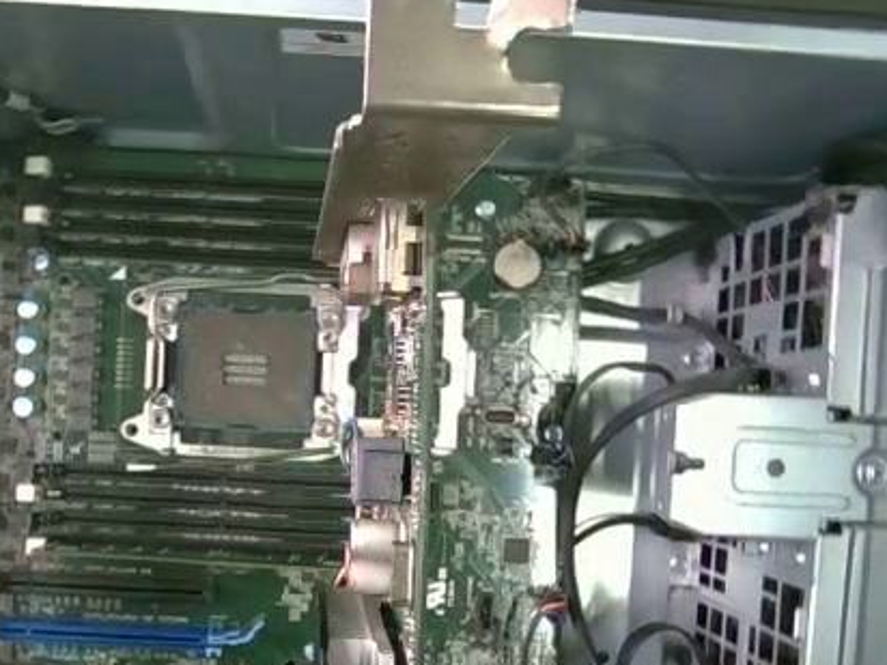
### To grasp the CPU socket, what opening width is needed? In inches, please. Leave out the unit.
3.3

